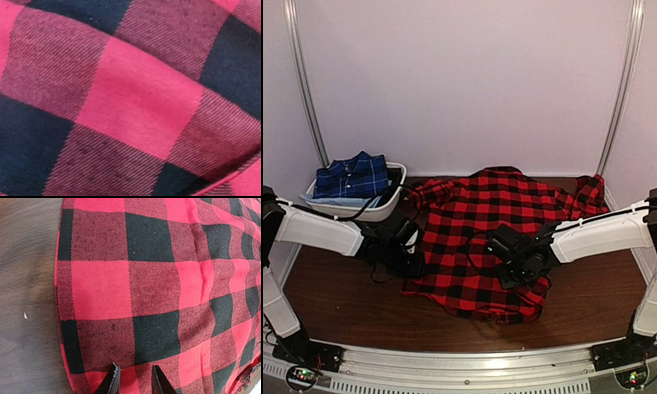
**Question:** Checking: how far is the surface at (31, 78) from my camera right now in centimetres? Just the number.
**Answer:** 9.8

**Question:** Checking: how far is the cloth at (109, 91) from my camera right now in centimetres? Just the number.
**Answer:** 9.9

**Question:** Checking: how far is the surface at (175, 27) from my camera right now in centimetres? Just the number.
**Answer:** 10.9

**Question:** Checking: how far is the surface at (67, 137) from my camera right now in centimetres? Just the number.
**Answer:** 9.8

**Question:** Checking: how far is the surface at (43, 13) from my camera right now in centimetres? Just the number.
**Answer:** 10.4

